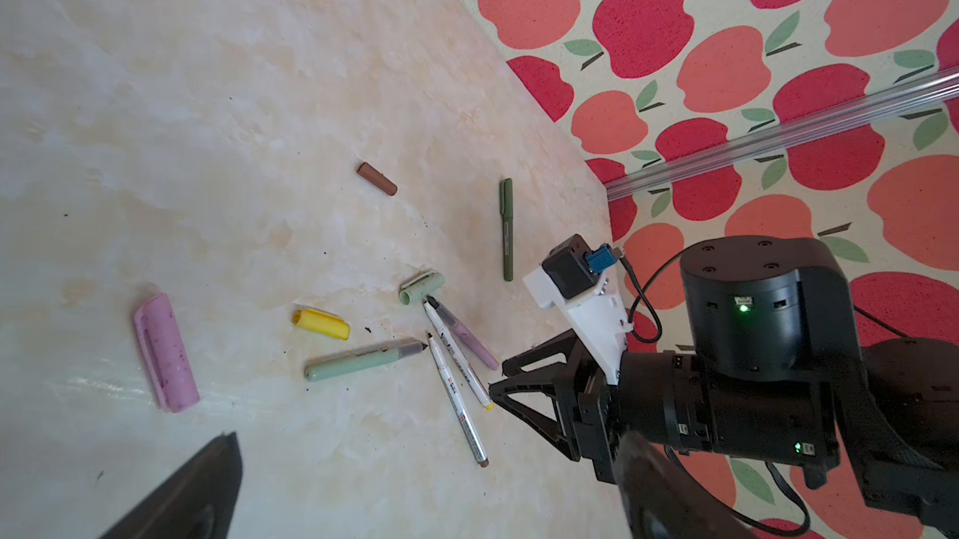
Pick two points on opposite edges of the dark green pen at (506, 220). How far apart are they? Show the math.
Real span ≈ 13.2 cm
Edges: (506, 178), (506, 280)
Span in pixels = 280 - 178 = 102 px
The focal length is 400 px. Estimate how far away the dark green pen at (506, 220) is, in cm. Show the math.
Depth = focal length * real span / span in pixels = 400 * 13.2 / 102 = 51.8 cm
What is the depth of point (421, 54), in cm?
47.5
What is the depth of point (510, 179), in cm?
54.8
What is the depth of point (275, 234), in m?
0.278
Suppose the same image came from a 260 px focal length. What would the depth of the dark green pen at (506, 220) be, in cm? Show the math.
Depth = focal length * real span / span in pixels = 260 * 13.2 / 102 = 33.6 cm
